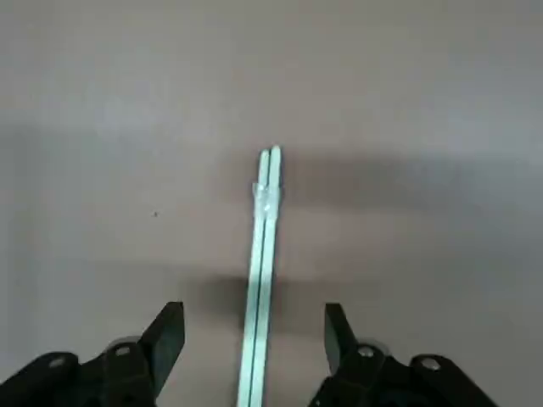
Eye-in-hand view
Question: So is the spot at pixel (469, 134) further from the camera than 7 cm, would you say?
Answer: Yes

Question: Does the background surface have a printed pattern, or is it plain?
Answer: It's plain, with soft shadows

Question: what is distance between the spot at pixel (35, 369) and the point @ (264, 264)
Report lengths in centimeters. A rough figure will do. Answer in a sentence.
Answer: The direct distance between the spot at pixel (35, 369) and the point @ (264, 264) works out to 12 cm.

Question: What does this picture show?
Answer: Two thin, pale green sticks lie side by side on a plain greyish-beige surface, with a pair of black gripper fingers at the bottom of the view.

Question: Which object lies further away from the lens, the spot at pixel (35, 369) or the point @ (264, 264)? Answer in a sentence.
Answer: When the spot at pixel (35, 369) and the point @ (264, 264) are compared by camera distance, the farther is the point @ (264, 264).

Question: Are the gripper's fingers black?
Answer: Yes, they are

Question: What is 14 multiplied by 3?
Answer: 42

